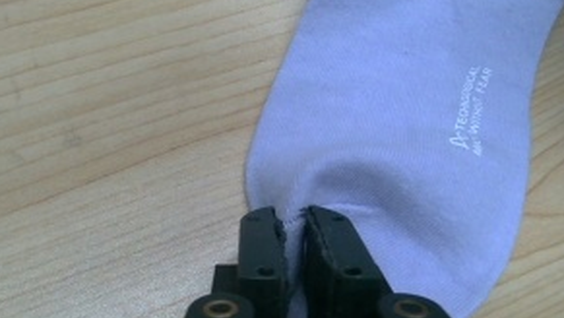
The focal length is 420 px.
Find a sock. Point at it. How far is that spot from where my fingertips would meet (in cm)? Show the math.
Where the fingertips would meet: pixel (284, 247), depth ≈ 11.4 cm
Sock: pixel (392, 144), depth ≈ 10.8 cm
Forward = object depth - fingertip depth = 10.8 - 11.4 = -0.6 cm
Right of the fingertips ≈ 2.7 cm
Down from the fingertips ≈ -2.7 cm
Total distance = sqrt(forward^2 + right^2 + down^2) = sqrt((-0.6)^2 + 2.7^2 + (-2.7)^2) = 3.9 cm
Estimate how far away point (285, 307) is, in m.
0.079
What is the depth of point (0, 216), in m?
0.114
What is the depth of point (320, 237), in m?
0.085
